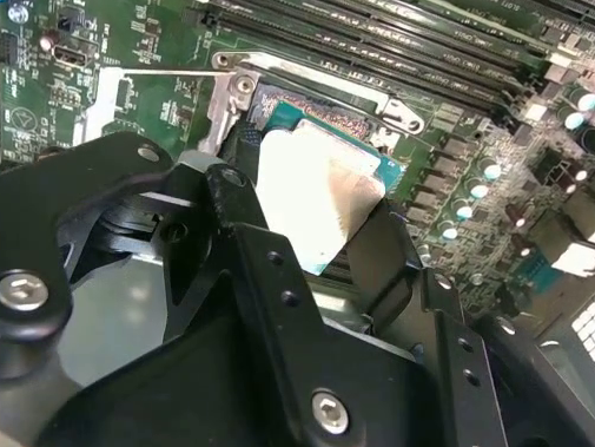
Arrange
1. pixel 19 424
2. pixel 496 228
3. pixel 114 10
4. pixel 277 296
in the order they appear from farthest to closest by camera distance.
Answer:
1. pixel 496 228
2. pixel 114 10
3. pixel 277 296
4. pixel 19 424

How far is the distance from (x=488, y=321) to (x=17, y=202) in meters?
0.10

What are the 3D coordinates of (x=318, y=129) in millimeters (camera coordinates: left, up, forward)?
(-6, 27, 136)

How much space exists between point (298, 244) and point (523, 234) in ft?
0.54

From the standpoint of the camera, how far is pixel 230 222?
0.307 ft

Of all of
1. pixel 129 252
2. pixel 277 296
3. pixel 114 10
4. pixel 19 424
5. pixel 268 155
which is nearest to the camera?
pixel 19 424

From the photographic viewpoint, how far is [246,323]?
76 millimetres

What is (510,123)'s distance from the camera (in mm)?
207

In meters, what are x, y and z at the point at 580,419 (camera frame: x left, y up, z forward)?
(-0.055, -0.038, 0.094)

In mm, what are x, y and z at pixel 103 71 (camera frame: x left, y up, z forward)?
(68, 53, 159)

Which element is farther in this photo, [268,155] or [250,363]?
[268,155]

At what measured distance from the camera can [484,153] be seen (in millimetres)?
233

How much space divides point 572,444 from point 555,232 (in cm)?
17.7

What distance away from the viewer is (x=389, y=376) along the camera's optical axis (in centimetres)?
8.4

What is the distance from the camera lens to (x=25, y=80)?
208mm

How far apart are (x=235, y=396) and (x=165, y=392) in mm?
10

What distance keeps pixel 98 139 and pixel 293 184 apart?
0.205 feet

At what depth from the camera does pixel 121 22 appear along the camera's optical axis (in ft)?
0.64

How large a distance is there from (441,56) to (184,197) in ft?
0.48

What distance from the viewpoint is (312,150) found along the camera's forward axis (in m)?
0.14

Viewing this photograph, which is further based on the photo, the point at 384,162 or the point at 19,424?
the point at 384,162

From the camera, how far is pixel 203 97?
21.4cm

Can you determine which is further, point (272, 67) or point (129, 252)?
point (272, 67)
